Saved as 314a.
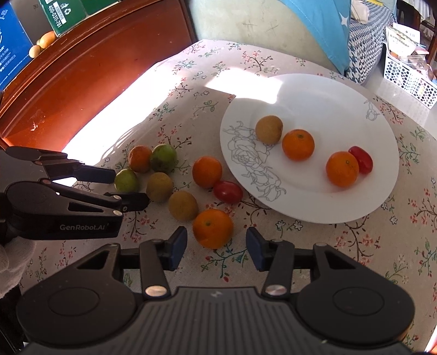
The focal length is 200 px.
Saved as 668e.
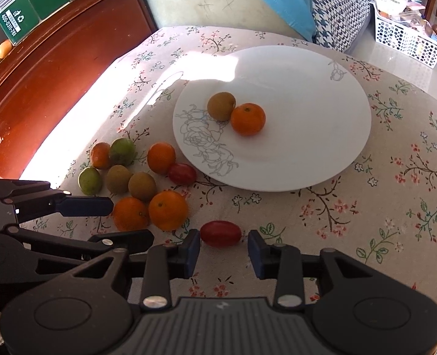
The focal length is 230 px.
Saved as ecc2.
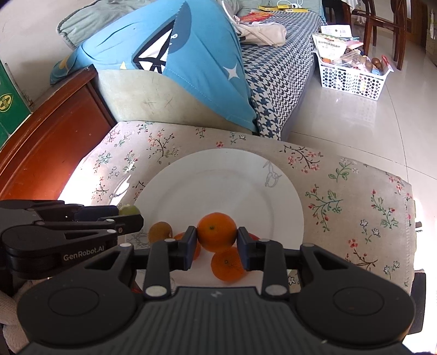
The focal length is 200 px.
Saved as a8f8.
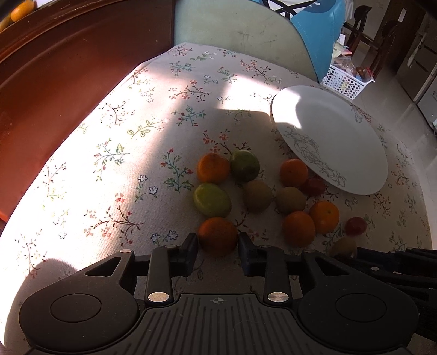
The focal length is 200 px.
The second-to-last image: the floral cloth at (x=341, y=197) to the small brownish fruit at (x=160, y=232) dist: 20.7 centimetres
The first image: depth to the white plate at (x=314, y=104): 21.6 centimetres
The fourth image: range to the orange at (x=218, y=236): 14.1 centimetres
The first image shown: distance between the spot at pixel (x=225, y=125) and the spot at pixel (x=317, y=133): 10.2 centimetres
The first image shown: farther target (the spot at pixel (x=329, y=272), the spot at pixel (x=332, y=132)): the spot at pixel (x=332, y=132)
